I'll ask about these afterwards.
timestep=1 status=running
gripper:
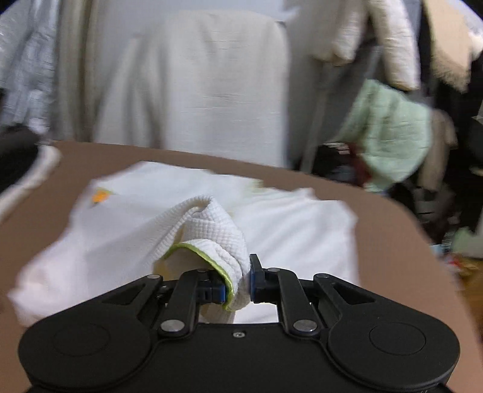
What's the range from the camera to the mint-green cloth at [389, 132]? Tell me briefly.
Depth: 895 mm.
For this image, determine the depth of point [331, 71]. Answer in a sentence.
The camera is 777 mm from point [331, 71].
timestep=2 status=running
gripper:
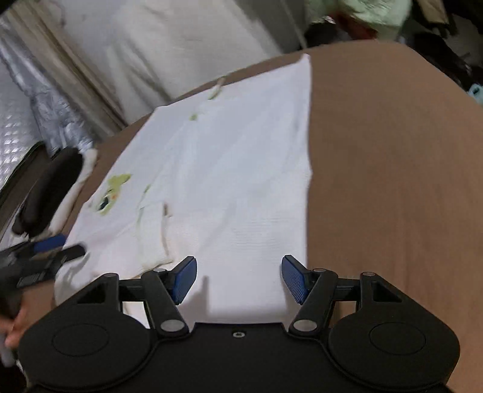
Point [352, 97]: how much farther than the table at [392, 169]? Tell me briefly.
by 92 mm
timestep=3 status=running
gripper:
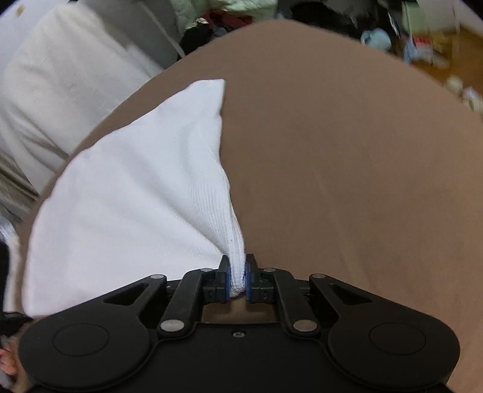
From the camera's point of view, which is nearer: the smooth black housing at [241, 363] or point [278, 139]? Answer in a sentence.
The smooth black housing at [241, 363] is closest.
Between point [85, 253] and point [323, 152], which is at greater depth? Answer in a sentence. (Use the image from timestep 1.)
I think point [323, 152].
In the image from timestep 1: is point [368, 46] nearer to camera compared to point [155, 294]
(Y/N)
N.
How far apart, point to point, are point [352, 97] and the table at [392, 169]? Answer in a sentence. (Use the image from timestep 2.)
That's roughly 154 mm.
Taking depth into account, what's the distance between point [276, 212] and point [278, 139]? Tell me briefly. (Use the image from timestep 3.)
Roughly 75 mm.
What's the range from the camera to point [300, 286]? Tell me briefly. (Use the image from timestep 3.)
87 mm from the camera.
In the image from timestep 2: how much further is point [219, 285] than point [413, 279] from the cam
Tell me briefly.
68 mm farther.
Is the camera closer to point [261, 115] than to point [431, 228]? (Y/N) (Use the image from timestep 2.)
N.
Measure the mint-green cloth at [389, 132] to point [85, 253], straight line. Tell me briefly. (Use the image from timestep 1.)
Approximately 1277 mm.
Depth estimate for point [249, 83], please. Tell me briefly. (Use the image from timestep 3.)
271 mm.
